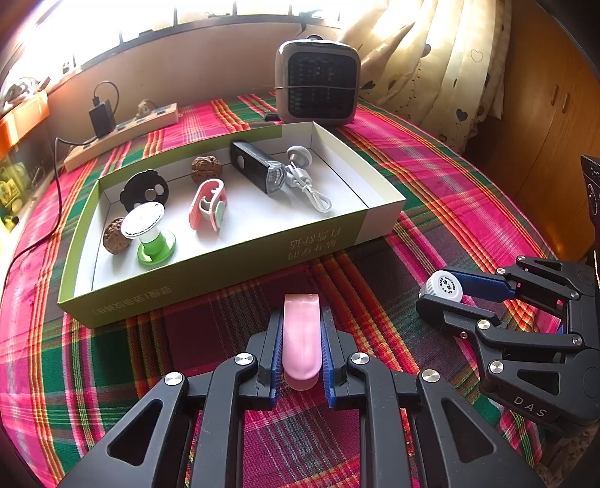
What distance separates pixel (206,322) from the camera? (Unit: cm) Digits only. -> 12.5
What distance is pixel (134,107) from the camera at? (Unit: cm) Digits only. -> 36.2
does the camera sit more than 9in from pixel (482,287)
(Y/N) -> N.
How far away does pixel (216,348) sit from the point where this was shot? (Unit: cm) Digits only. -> 11.6
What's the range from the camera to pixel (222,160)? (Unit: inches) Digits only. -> 8.5
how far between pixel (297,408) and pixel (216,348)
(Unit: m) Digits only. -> 0.054
